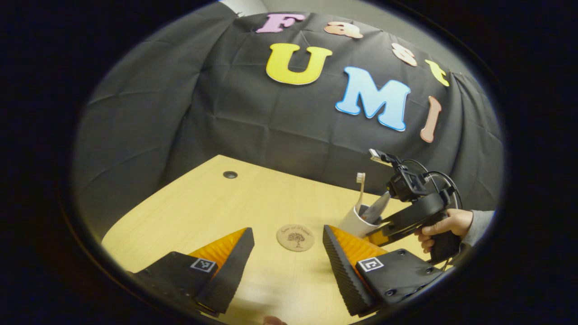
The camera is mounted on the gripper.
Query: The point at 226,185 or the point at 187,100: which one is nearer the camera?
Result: the point at 226,185
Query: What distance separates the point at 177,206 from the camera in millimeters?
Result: about 297 mm
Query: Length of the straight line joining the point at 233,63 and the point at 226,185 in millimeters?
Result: about 827 mm
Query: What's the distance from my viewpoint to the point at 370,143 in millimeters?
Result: about 703 mm
